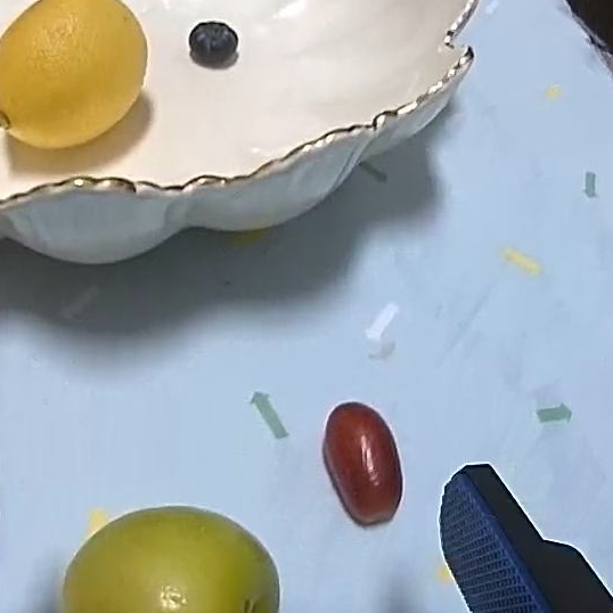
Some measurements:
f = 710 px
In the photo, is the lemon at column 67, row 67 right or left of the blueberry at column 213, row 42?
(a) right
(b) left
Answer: (b)
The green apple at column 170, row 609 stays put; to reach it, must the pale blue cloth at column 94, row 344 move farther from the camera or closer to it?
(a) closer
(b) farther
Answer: (a)
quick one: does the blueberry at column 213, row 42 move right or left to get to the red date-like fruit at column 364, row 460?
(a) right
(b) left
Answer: (a)
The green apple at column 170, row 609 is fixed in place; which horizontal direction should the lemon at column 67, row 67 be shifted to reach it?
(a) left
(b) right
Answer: (b)
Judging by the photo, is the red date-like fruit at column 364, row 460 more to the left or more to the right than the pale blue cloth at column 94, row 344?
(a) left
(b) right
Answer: (b)
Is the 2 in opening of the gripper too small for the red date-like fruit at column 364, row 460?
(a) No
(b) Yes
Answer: (a)
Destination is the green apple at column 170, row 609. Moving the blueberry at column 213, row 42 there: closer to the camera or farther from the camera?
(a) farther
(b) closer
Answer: (b)
